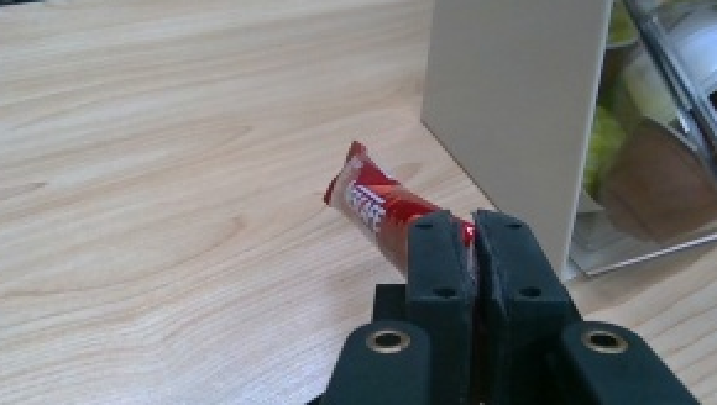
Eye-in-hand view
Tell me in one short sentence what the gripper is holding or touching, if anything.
The gripper appears to be holding a shiny red packet with white lettering.

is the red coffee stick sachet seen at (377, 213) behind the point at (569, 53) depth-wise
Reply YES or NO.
NO

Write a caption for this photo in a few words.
Robot gripper with a red packet on a wooden surface

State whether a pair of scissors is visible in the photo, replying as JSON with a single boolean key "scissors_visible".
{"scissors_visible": false}

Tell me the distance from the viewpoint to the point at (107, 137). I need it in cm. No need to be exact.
28

